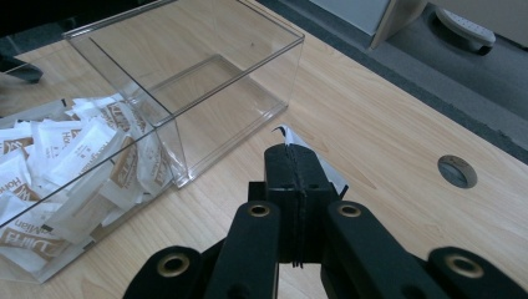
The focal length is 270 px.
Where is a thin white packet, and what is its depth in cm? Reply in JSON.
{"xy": [76, 158], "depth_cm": 23.9}
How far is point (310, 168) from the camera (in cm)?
9.5
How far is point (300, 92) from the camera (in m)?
0.40
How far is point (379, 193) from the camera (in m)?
0.32
